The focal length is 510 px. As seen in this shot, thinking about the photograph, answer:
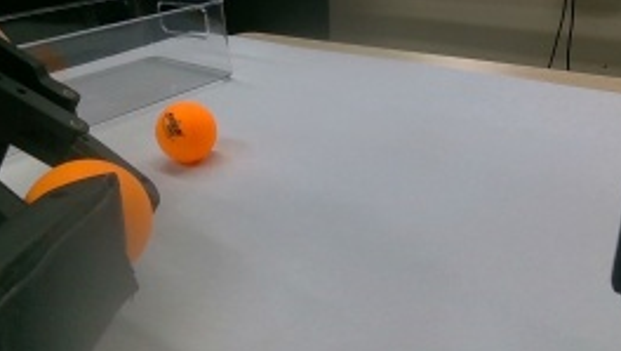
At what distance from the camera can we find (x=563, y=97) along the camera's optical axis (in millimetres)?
387

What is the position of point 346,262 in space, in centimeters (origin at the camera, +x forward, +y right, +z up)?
(23.7, 1.7, -4.0)

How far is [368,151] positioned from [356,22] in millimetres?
1696

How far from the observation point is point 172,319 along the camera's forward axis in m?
0.21

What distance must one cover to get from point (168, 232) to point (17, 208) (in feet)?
0.44

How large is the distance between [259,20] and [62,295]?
1.03 metres

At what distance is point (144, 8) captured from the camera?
1.753 ft

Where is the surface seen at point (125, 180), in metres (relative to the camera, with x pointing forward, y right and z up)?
(0.165, -0.059, -0.001)

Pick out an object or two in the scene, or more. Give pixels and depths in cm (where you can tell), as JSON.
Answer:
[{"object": "clear tray", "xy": [116, 34]}, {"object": "held ball", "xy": [139, 217], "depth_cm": 16.5}]

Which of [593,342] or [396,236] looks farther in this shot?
[396,236]

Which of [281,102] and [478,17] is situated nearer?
[281,102]

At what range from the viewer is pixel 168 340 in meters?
0.20

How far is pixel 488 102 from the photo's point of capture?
392 mm

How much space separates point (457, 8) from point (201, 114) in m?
1.49

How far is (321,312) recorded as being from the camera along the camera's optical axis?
210 millimetres

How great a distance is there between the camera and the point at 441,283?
219 millimetres

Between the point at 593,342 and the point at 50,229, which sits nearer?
the point at 50,229

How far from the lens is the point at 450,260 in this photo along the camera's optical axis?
0.23 meters
